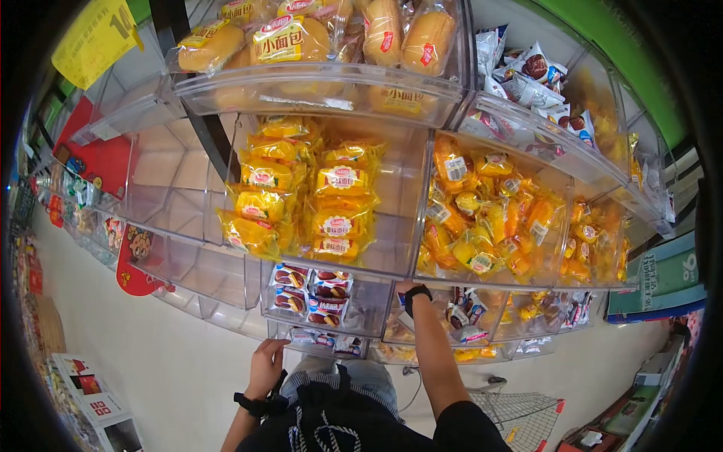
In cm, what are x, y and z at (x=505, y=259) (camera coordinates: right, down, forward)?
(27.8, 5.3, 37.6)

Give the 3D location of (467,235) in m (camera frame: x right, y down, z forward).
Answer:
(0.175, 0.007, 0.348)

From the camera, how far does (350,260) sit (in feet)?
1.233

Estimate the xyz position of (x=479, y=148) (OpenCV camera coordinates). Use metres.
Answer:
(0.249, -0.173, 0.416)

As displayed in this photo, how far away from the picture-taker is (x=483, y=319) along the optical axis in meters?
0.593

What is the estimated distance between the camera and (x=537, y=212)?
0.349 metres

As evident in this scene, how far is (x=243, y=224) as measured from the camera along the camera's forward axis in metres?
0.294

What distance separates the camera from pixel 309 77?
0.167 metres

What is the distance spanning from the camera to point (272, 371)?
1.128 ft

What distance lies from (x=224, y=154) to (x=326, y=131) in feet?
0.616

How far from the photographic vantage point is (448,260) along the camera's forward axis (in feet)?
1.277

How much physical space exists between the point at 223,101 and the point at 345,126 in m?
0.244

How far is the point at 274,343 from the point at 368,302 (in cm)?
42.8

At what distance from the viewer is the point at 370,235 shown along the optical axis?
37.7cm

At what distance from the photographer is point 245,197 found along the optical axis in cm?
30.0
